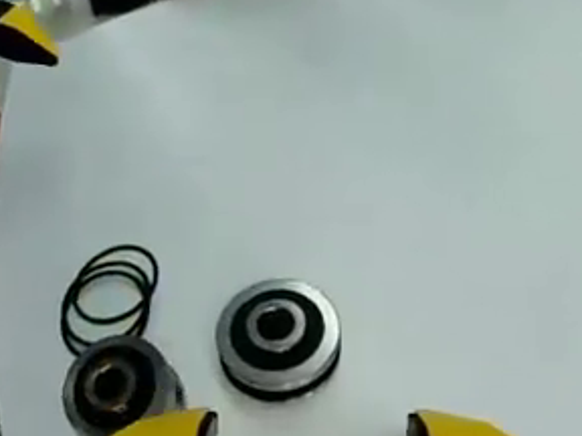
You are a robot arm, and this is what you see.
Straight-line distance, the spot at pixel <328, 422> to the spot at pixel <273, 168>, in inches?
5.5 in
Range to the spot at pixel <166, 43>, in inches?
15.6 in
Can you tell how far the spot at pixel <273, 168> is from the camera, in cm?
23.1 cm
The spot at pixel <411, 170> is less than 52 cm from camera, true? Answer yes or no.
Yes
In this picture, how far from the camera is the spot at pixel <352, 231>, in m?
0.193 m
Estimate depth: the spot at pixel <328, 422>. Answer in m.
0.132 m
